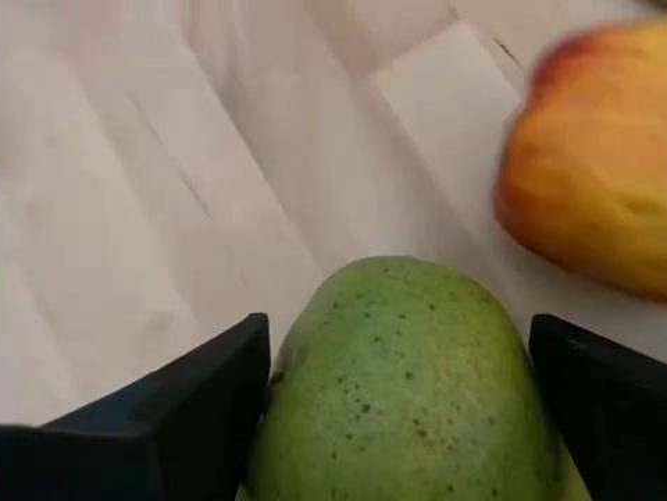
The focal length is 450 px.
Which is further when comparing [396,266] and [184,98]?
[184,98]

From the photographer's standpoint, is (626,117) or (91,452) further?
(626,117)

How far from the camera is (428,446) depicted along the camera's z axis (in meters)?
0.074

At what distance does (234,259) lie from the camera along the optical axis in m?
0.162

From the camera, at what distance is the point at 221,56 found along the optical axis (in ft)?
0.580

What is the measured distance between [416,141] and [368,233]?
0.118 feet

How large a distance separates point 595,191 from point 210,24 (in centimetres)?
15.7

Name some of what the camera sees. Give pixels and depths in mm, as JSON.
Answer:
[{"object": "green pear", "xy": [402, 383], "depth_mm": 79}, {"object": "red-and-yellow fruit", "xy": [659, 166], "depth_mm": 80}]

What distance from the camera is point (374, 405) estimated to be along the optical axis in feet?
0.253

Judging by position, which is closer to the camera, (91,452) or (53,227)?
(91,452)

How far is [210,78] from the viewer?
0.578ft

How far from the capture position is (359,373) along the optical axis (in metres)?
0.081

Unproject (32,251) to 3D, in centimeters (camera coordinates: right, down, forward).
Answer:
(-11.5, 0.0, 18.0)

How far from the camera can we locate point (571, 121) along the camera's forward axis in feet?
0.297

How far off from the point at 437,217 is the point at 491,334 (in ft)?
0.222

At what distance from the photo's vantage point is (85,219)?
6.98 inches

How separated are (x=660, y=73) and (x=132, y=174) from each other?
0.168m

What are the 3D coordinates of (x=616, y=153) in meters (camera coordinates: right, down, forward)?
(0.056, -0.019, 0.085)
